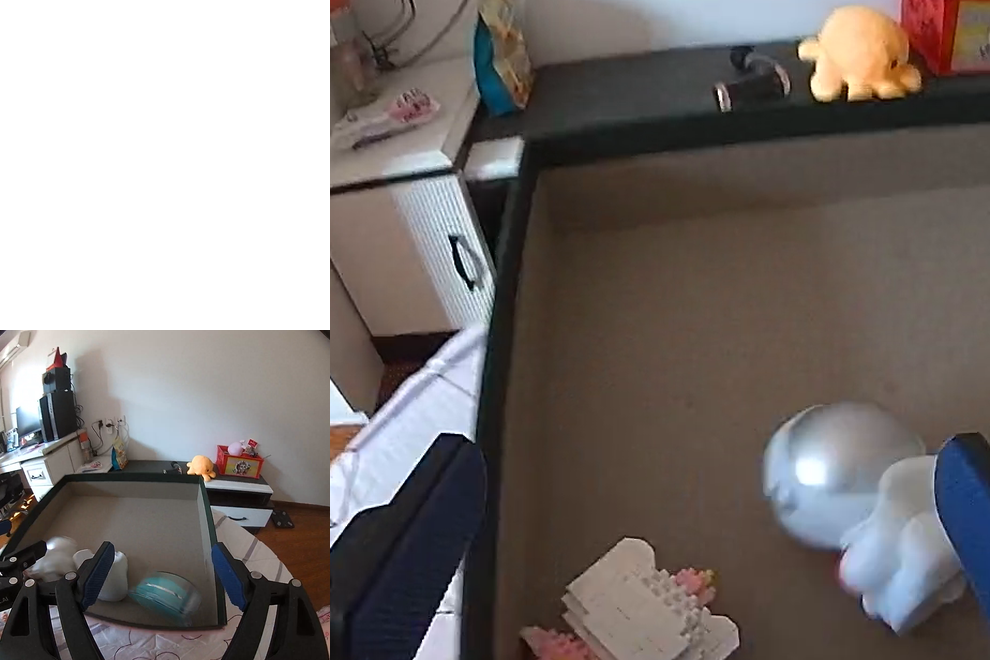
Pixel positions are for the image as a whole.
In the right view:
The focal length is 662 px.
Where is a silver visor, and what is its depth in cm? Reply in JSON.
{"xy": [860, 501], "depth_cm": 15.9}
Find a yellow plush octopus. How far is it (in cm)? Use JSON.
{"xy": [860, 55], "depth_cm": 97.4}
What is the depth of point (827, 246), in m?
0.29
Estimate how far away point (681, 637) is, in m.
0.15
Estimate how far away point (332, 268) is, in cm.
102.8
